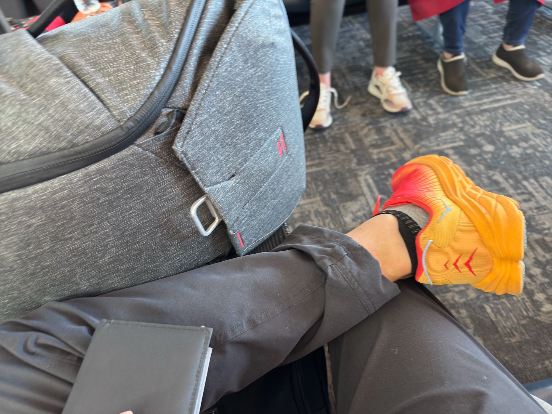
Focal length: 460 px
[INFO] width (the black sneaker located at (518, 63)): 0.1 m.
[INFO] the shoe outsole located at (487, 224)/the white sneaker located at (324, 107) farther from lens: The white sneaker.
